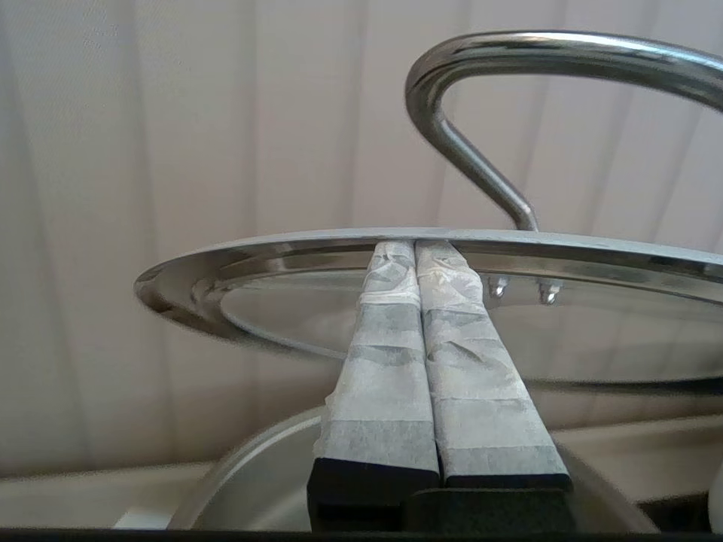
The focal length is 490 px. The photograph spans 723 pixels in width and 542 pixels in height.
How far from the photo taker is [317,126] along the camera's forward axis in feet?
1.193

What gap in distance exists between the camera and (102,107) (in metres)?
0.335

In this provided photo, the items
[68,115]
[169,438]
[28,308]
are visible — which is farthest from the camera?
[169,438]

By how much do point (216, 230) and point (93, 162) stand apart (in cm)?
9.6

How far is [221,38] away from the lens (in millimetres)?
328

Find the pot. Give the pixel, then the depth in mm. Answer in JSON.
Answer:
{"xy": [252, 489], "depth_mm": 361}

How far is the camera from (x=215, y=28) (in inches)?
12.77

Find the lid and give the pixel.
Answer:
[568, 331]

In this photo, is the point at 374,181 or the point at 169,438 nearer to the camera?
the point at 374,181

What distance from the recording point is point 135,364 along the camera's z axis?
425 millimetres

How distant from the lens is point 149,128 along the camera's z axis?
1.134 ft

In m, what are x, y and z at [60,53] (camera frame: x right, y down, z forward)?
(-0.190, -0.138, 0.318)

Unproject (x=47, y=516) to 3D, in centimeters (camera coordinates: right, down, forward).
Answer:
(-26.2, 20.5, 41.4)

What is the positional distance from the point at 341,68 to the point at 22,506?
438 mm

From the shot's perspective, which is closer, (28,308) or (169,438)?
(28,308)

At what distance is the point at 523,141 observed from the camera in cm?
39.3

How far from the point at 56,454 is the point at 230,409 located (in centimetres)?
15.9

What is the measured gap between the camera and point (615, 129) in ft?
1.309

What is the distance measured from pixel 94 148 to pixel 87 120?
19 millimetres
